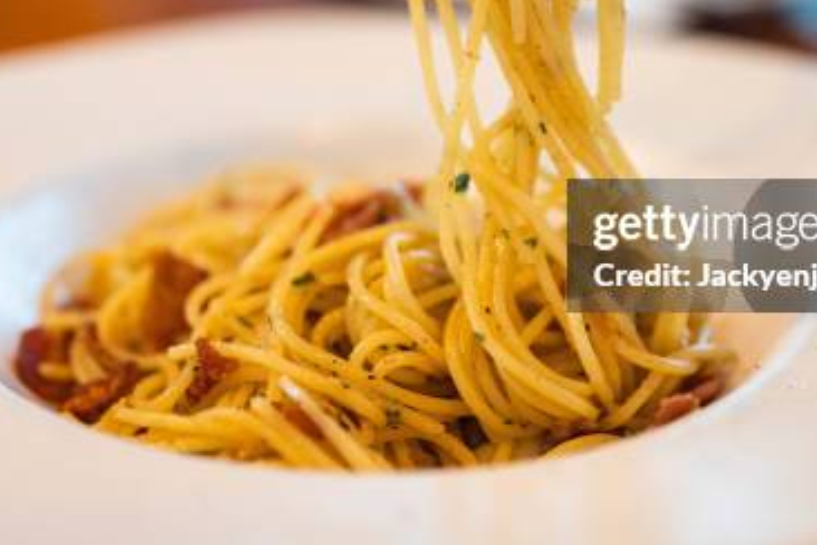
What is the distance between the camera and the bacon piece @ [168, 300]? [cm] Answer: 47.8
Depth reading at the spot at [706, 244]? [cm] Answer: 46.7
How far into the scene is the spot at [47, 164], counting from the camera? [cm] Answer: 52.3
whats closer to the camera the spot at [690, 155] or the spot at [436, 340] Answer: spot at [436, 340]
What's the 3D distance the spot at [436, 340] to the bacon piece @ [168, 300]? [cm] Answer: 7.1
